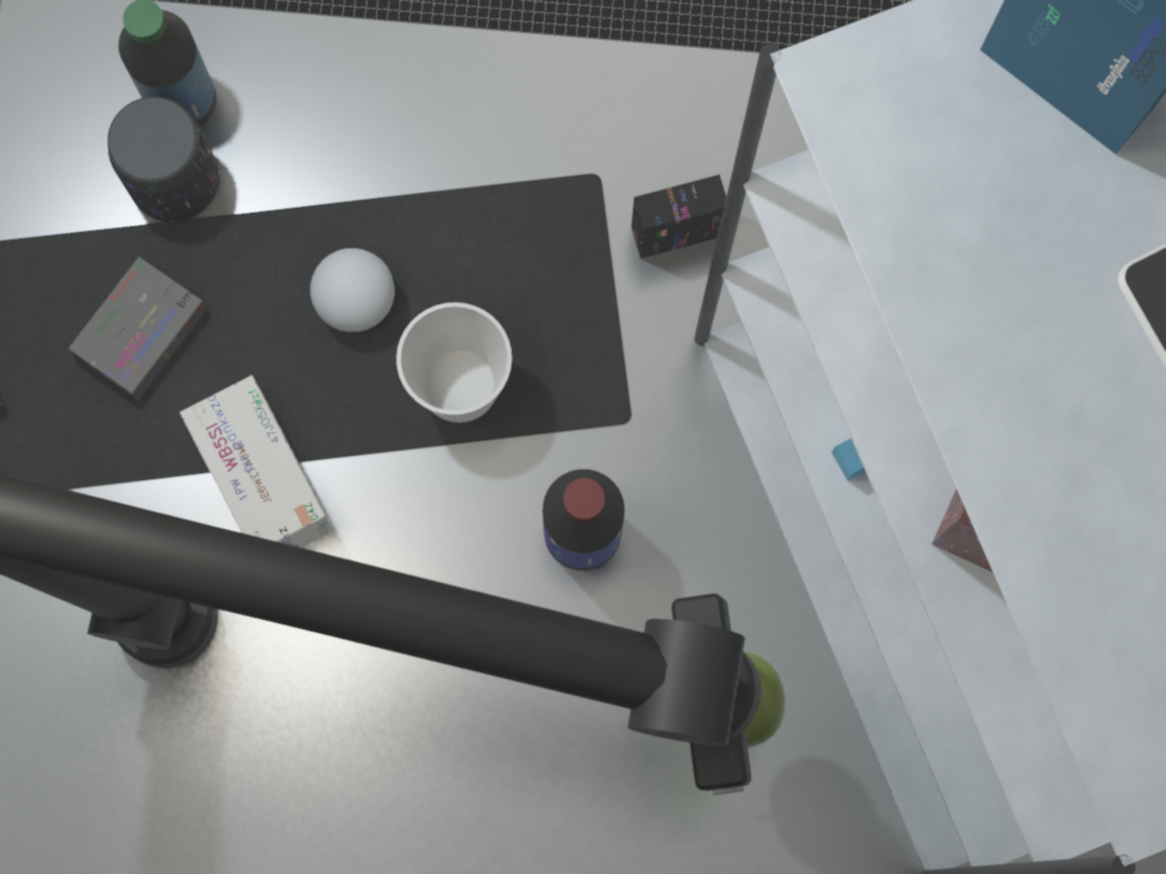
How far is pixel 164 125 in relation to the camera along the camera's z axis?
5.852ft

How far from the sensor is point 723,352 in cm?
185.6

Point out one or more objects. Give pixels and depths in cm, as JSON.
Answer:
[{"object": "cup", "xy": [454, 360], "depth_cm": 185.2}]

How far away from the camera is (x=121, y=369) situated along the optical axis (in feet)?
5.988

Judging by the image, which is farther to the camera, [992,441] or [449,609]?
[449,609]

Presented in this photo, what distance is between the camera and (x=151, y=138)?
1.782 meters

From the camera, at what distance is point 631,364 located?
6.098ft

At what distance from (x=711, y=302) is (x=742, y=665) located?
0.361 metres

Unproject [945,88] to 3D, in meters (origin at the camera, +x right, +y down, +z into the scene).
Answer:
(0.195, -0.187, 1.233)

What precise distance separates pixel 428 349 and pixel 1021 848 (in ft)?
1.984

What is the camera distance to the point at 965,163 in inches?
48.21

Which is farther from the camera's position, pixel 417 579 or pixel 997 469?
pixel 417 579

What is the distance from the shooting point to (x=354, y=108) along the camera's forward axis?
6.233 ft

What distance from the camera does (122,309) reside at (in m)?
1.835

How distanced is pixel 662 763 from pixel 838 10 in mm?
1084

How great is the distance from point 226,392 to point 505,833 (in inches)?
15.93

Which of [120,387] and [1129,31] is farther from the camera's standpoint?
[120,387]

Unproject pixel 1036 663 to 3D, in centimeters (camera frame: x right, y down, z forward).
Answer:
(23.1, 11.6, 117.2)
